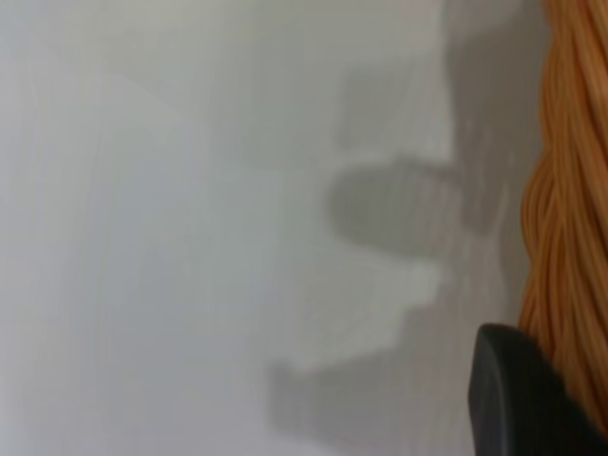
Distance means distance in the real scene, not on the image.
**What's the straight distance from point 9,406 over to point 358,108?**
Roughly 179 millimeters

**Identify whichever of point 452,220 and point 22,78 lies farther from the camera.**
Point 22,78

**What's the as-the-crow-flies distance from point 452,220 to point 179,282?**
Roughly 101 millimeters

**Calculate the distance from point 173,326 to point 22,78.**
Roughly 111 millimeters

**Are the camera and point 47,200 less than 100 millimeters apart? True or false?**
False

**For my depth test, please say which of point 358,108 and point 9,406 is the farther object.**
Point 9,406

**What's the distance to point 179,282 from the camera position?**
Roughly 216 millimeters

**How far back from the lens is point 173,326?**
Roughly 218 millimeters

